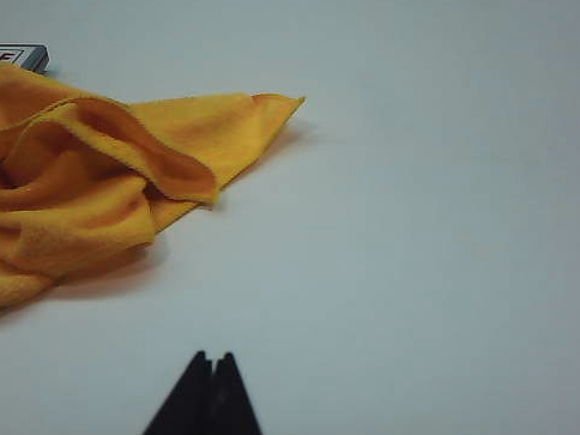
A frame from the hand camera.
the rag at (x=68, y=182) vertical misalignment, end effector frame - down: 3 in
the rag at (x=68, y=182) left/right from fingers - left: 4 in
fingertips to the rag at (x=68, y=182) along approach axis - 7 in
